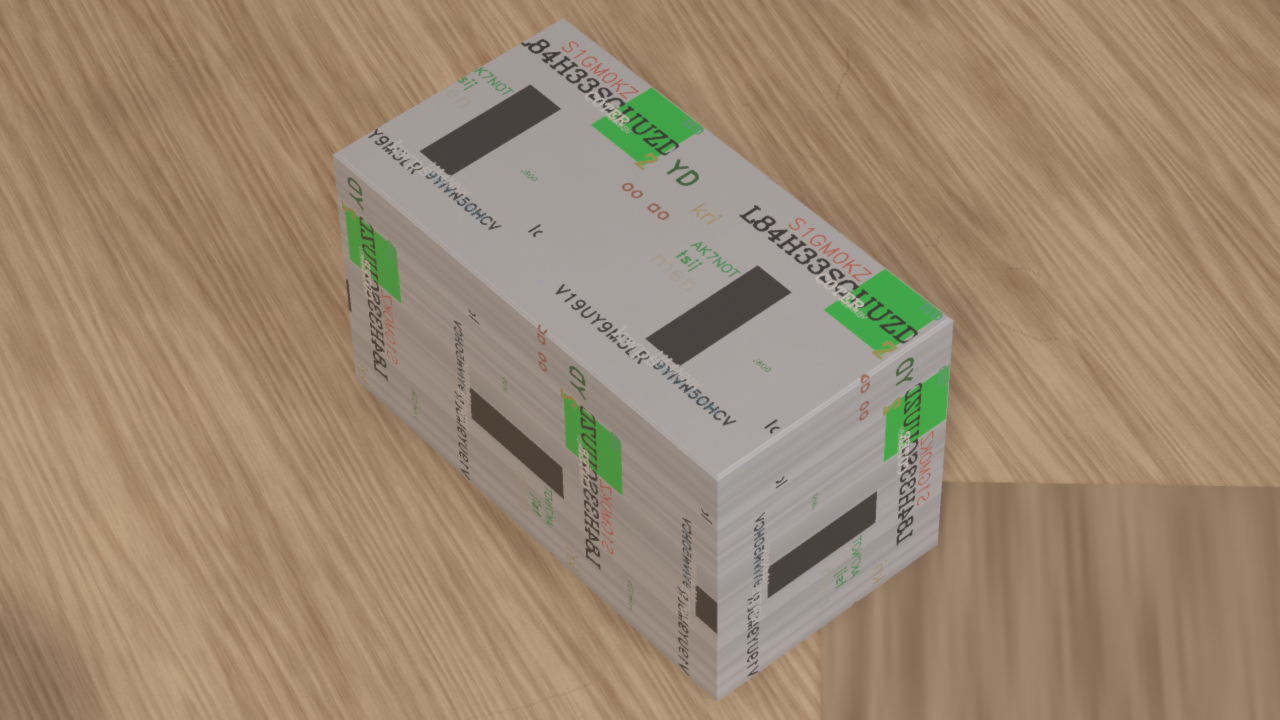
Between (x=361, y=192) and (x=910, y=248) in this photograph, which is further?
(x=910, y=248)

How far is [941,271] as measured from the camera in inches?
34.81

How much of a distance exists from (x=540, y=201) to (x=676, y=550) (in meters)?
0.083

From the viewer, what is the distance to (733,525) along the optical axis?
2.483ft

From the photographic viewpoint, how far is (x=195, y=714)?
2.618ft

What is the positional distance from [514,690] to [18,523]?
0.123 meters

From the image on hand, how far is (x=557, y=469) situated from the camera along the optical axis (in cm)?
79.9

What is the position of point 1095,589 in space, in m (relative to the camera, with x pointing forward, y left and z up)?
(0.817, -0.101, -0.051)

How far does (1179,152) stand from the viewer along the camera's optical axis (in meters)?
0.910

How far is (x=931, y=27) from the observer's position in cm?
94.2

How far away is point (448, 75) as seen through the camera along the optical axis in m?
0.933

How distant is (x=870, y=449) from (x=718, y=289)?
0.047 metres

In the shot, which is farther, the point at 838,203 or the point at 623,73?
the point at 838,203

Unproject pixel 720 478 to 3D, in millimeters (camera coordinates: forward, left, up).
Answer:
(742, -16, -24)

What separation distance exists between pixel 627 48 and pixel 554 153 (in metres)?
0.139

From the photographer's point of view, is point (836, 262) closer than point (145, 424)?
Yes

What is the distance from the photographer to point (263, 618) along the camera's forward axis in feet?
2.676
